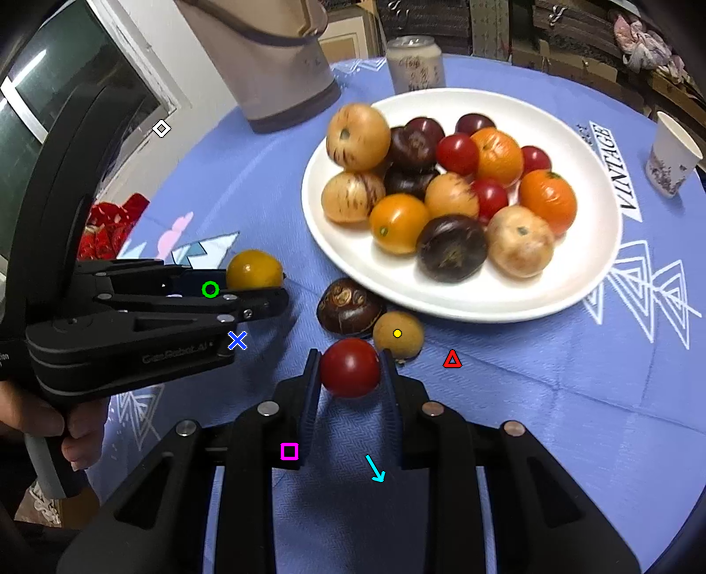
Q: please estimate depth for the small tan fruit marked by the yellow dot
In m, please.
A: Roughly 0.139 m
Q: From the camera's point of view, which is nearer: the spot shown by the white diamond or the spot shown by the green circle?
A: The spot shown by the green circle
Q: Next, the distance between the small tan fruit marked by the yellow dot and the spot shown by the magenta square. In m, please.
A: Roughly 0.090 m
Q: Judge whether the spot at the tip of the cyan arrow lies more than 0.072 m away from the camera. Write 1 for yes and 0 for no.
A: 1
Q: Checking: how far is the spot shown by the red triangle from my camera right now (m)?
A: Roughly 0.146 m
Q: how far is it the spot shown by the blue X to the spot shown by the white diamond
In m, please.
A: Roughly 1.287 m
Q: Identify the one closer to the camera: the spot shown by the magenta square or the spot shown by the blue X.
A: The spot shown by the magenta square
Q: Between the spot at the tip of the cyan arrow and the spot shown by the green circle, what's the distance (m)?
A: Roughly 0.159 m
